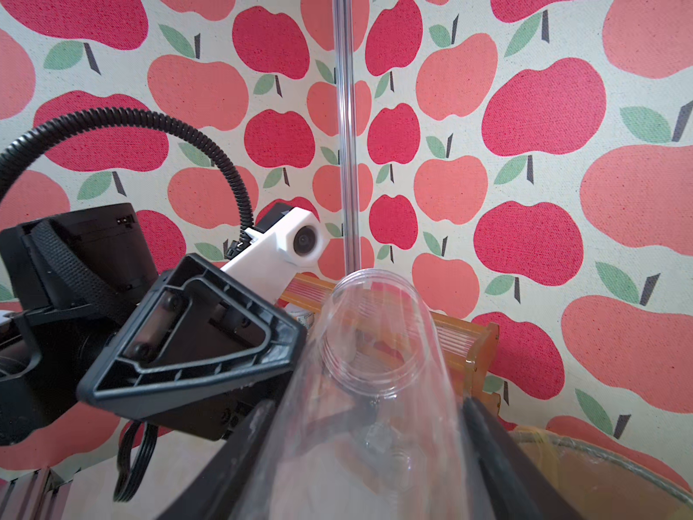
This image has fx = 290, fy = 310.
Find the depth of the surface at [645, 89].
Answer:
36 cm.
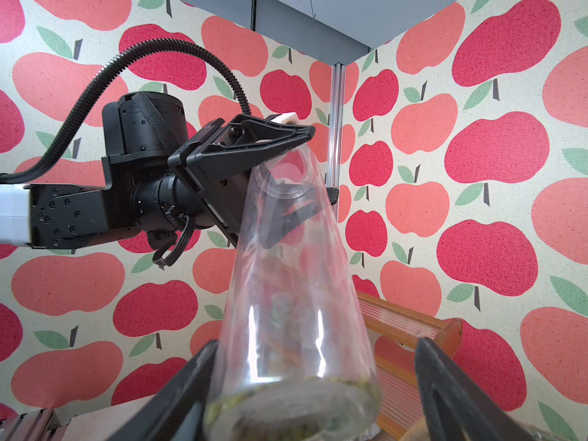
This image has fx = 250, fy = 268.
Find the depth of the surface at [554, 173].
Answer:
39 cm.
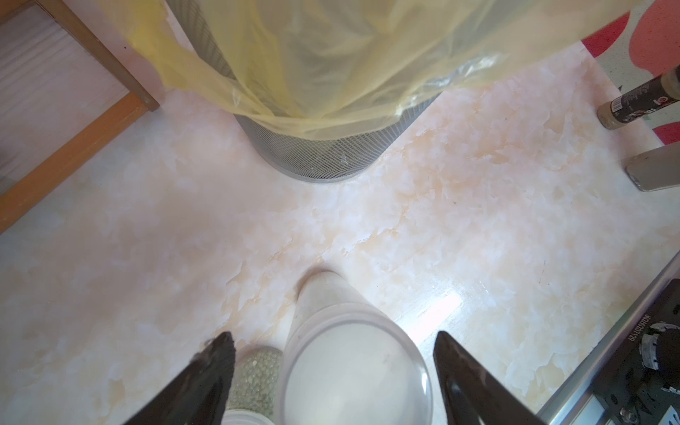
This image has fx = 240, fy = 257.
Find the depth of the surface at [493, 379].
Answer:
7 cm.
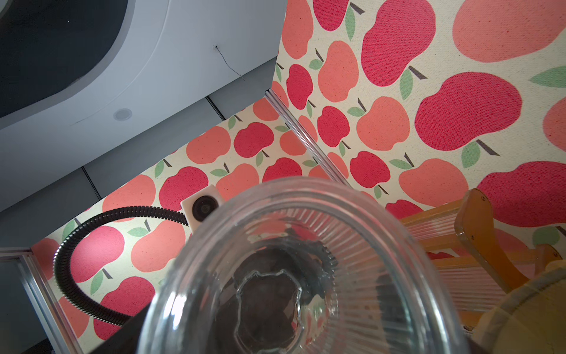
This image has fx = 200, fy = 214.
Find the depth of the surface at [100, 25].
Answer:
126 cm.
